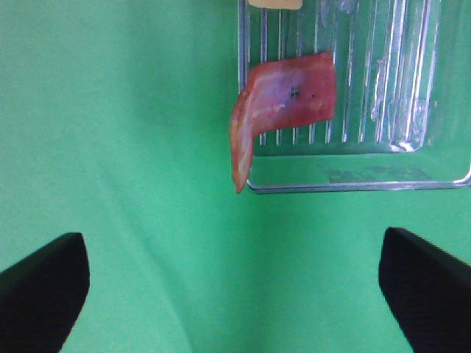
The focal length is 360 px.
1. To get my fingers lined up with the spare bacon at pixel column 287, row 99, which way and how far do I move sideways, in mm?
right: 36
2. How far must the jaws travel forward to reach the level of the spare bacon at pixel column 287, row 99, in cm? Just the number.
12.8
